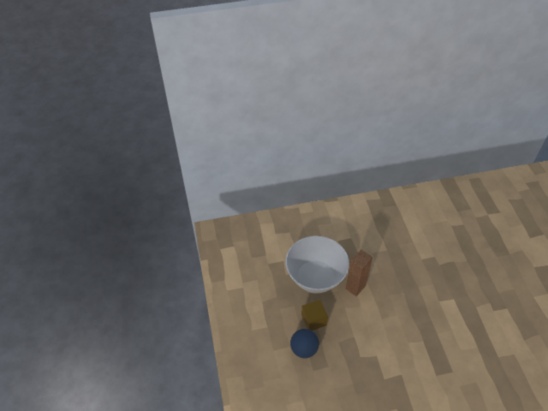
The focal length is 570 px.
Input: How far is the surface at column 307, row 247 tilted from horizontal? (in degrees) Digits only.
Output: 67
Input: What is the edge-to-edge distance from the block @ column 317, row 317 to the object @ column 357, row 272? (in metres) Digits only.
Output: 0.07
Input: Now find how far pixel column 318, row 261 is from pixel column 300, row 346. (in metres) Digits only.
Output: 0.22
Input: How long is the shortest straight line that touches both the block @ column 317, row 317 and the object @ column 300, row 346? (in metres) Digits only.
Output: 0.01
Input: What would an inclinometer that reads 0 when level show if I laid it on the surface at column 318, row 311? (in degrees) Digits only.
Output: 0
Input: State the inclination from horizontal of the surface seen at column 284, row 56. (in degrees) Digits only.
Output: 90
